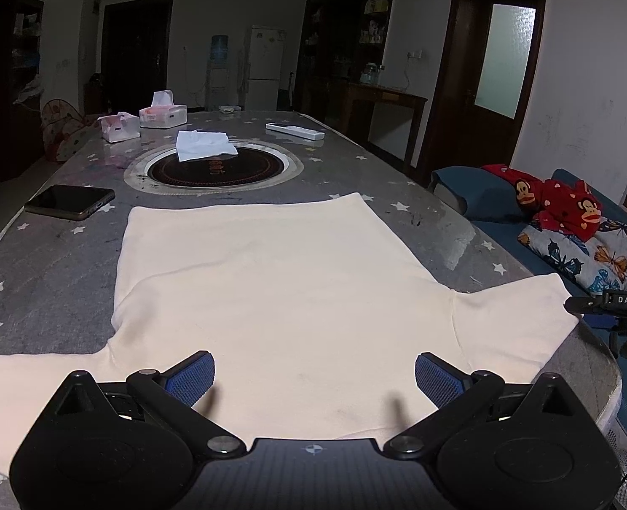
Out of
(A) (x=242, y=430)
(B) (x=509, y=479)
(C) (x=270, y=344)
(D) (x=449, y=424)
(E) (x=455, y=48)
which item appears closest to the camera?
(B) (x=509, y=479)

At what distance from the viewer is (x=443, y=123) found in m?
2.22

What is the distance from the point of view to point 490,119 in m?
1.94

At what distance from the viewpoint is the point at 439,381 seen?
0.341 feet

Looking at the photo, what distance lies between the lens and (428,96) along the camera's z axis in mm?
2217

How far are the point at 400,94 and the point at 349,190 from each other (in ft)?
7.02

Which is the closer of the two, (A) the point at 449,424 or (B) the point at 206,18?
(A) the point at 449,424

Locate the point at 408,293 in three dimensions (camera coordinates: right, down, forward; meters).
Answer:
(0.080, 0.032, 0.255)

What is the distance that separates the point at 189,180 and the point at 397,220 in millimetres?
304

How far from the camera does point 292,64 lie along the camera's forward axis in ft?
13.91

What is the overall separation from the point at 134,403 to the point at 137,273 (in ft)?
0.60

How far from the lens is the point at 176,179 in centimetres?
43.7

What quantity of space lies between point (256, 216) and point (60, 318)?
22.5 cm

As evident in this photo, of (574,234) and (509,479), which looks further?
(574,234)

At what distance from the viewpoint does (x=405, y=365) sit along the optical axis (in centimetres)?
19.2

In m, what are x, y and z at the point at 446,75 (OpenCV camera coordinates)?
(1.025, -1.419, 1.989)

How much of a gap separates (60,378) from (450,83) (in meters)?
2.68

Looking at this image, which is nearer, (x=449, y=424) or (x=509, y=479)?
(x=509, y=479)

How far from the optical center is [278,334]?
205 millimetres

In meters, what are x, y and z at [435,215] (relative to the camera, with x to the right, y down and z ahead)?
(0.176, -0.058, 0.426)

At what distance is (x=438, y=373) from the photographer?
0.11 m

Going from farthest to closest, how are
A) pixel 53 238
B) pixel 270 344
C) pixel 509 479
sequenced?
pixel 53 238 → pixel 270 344 → pixel 509 479

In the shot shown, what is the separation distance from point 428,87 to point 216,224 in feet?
8.33
